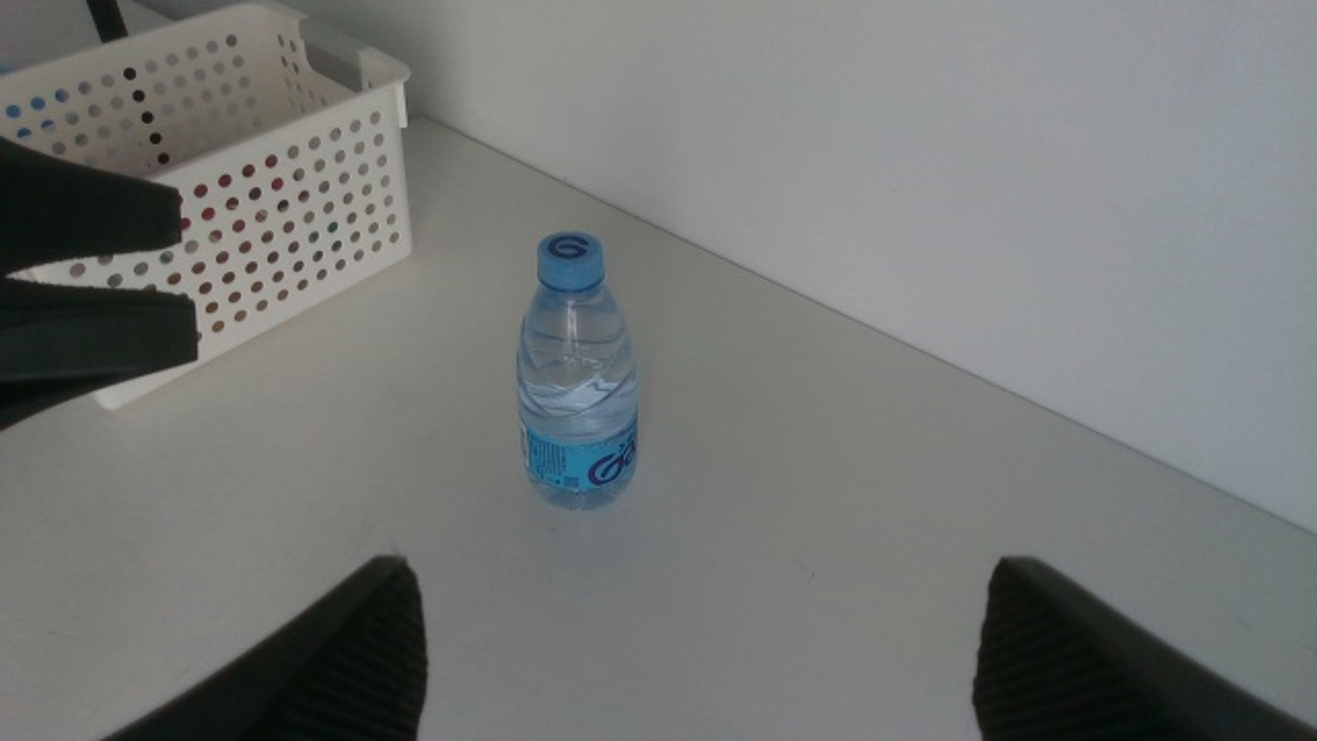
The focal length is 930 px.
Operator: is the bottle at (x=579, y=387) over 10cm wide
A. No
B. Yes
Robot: A
